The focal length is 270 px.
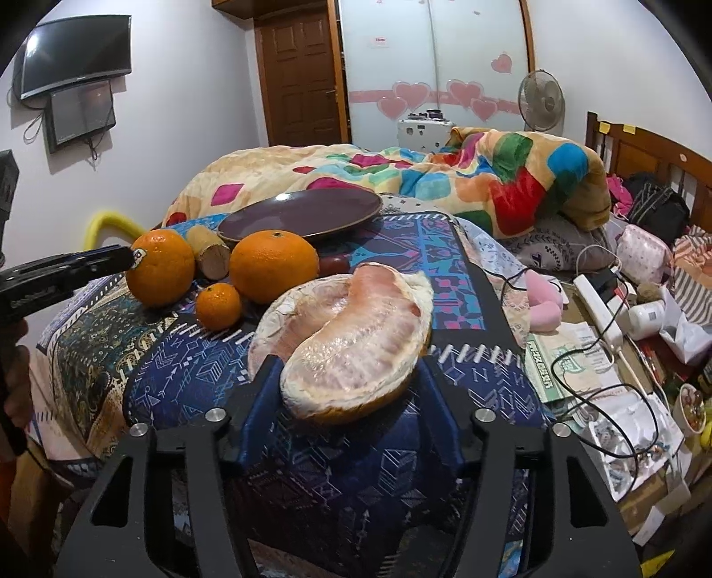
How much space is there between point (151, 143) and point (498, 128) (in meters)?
2.394

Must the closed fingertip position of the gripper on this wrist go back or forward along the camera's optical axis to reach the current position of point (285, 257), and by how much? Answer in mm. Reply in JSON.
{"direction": "forward", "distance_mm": 41}

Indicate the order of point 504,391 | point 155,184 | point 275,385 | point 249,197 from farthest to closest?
point 155,184
point 249,197
point 504,391
point 275,385

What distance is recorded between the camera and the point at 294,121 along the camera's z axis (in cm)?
235.0

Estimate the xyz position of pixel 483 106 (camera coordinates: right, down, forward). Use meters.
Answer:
(1.015, -1.411, 1.517)

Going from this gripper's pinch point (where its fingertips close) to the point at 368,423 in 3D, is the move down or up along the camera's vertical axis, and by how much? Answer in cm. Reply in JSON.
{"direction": "down", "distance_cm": 2.2}

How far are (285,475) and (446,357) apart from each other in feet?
0.336

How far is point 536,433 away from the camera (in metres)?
0.062

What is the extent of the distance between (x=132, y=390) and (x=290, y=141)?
2.916 metres

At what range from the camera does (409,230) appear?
0.273 meters

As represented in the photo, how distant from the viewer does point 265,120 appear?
7.730 feet

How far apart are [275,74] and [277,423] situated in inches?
120.23

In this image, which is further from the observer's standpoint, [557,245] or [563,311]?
[557,245]

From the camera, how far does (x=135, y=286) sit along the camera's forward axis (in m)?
0.176

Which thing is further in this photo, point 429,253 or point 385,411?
point 429,253

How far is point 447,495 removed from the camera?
0.317 ft

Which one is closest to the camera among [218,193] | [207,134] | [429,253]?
[429,253]

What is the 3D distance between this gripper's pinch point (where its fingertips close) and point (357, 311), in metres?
0.029

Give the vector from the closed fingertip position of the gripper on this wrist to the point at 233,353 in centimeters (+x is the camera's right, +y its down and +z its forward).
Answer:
(-7.0, -0.1, 2.3)

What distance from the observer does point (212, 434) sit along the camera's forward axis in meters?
0.062

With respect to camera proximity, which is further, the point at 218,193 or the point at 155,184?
the point at 155,184

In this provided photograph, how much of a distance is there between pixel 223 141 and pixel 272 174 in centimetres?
178.6

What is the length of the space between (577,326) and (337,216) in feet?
1.494

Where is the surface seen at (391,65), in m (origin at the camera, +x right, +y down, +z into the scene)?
(0.323, -1.688, 1.484)

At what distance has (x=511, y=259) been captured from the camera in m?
0.466

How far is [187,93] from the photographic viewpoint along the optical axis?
1.317m

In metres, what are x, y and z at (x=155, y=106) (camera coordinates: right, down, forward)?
(-1.188, -1.161, 1.078)
